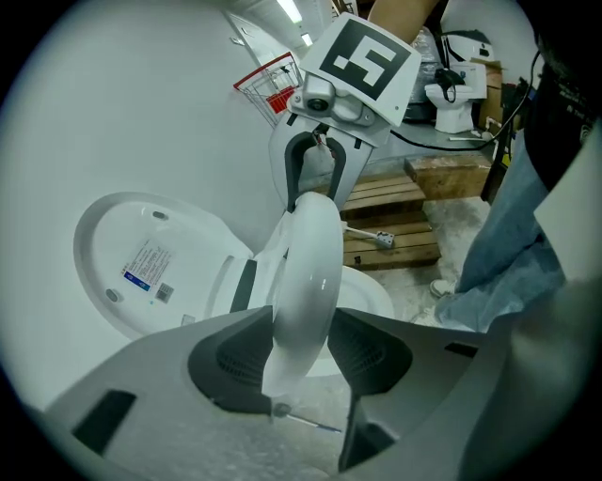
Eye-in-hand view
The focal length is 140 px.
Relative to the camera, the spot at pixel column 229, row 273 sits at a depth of 48.1 cm.
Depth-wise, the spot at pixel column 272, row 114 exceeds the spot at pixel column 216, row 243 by 48.9 cm.
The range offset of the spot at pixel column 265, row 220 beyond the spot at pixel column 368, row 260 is 18.3 cm.
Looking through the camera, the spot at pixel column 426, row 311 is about 52.5 cm away.
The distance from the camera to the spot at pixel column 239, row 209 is 73.3 cm.
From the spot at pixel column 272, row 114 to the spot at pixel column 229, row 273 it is 128.3 cm.
